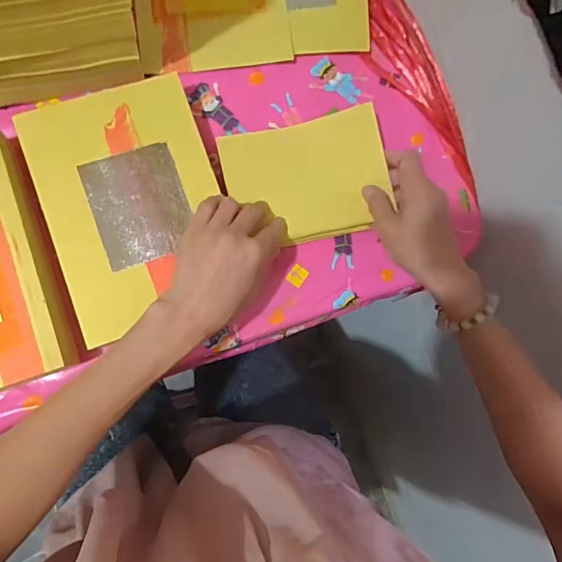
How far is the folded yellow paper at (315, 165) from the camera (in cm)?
42.7
